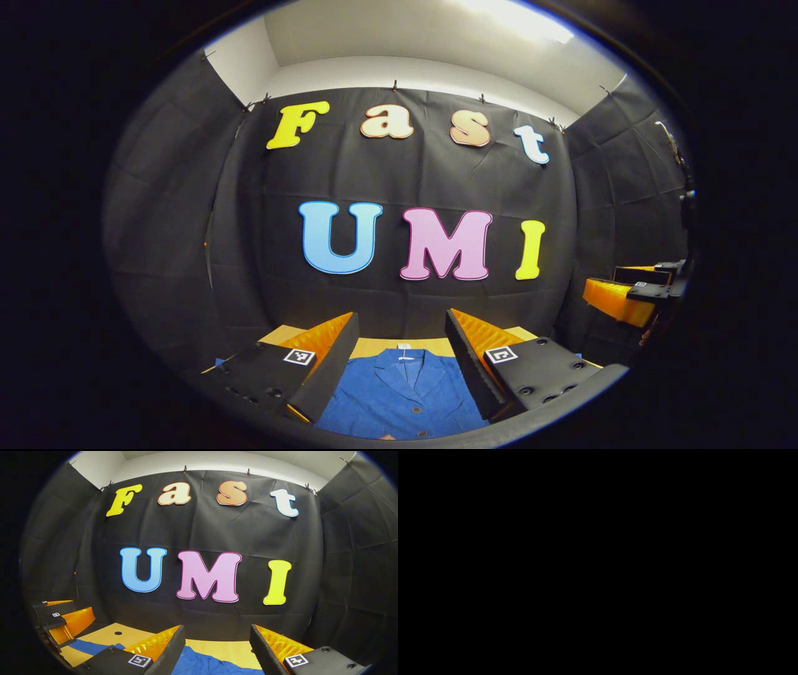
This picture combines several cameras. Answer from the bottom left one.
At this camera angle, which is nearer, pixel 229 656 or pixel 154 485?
pixel 229 656

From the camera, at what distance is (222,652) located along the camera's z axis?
568 mm

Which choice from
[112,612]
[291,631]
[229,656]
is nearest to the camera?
[229,656]

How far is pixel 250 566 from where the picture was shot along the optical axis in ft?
2.358

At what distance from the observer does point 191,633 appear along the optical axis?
73.9 cm

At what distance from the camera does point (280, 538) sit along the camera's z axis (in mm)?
709

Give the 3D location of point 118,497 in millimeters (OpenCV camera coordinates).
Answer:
(-683, -612, 844)

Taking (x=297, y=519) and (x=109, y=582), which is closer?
(x=297, y=519)

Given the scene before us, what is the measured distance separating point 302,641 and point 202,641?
77.5cm

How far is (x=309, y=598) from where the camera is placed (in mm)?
657

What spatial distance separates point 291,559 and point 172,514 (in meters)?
0.817

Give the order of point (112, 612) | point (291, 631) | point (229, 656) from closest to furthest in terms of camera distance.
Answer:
point (229, 656) < point (291, 631) < point (112, 612)

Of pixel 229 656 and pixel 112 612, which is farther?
pixel 112 612

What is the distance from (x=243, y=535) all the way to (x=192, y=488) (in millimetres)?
512

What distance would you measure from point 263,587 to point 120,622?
1.027 m

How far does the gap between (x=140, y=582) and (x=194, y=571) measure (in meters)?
0.358

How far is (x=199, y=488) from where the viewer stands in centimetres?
79.2

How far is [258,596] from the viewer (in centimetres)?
70.4

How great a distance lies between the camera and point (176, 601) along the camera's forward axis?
2.498 feet

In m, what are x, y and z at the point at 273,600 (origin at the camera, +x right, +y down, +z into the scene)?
(0.441, 0.252, 0.691)

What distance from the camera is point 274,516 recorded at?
0.723 metres

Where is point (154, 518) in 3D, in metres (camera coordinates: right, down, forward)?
(-0.297, -0.335, 0.816)

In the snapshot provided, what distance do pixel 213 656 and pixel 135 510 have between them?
1150 millimetres
